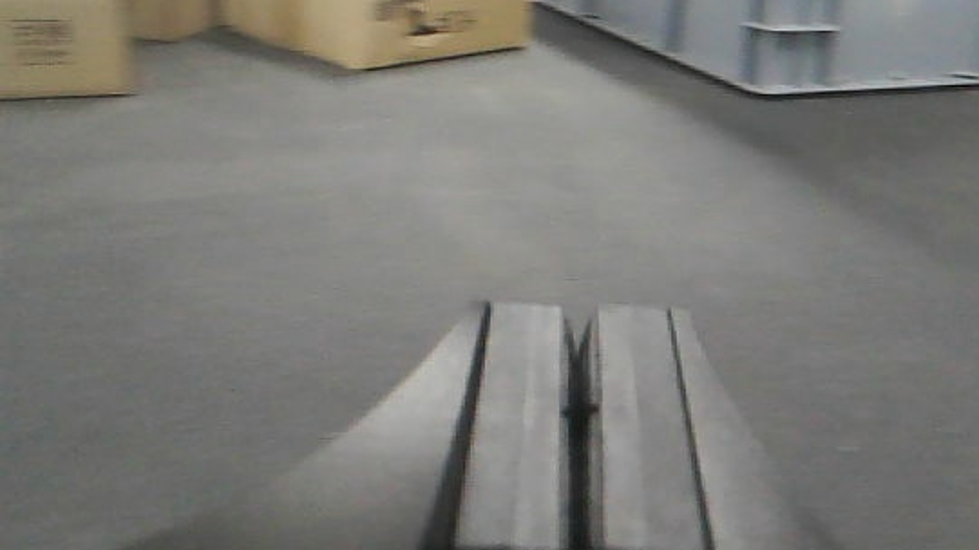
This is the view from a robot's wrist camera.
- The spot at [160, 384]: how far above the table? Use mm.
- 0mm
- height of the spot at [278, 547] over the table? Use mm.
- 162mm
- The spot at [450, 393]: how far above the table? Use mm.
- 158mm
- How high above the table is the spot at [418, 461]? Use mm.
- 160mm
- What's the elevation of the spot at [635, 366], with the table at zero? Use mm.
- 160mm
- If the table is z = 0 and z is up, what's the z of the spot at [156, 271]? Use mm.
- 0mm
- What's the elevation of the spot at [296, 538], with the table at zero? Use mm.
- 162mm
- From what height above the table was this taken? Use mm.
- 211mm
